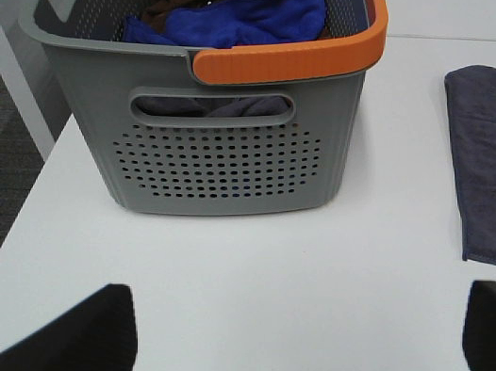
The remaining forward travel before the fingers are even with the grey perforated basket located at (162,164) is 27.5 centimeters.
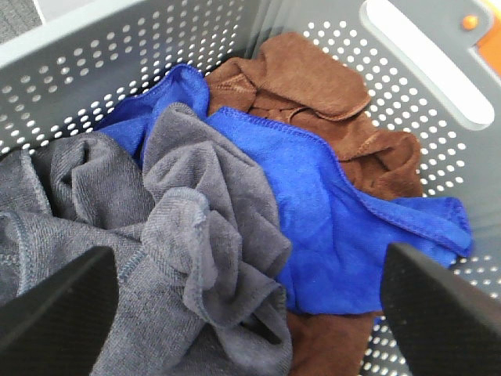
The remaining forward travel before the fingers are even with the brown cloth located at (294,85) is 21.0 centimeters.
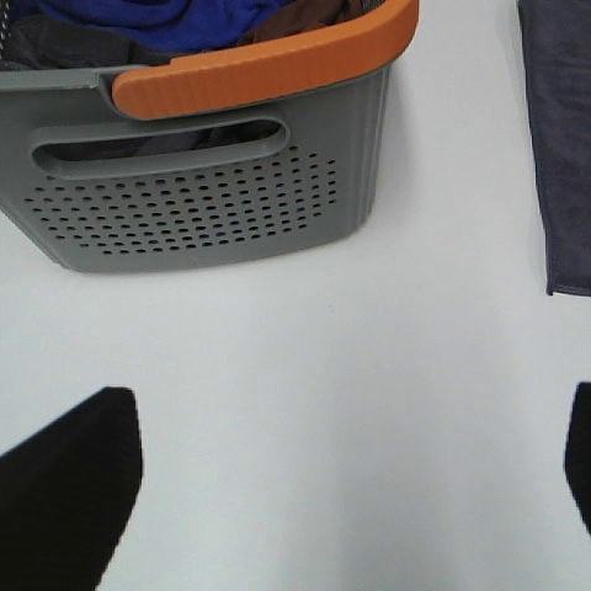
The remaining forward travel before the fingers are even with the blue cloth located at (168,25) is 40.9 centimeters.
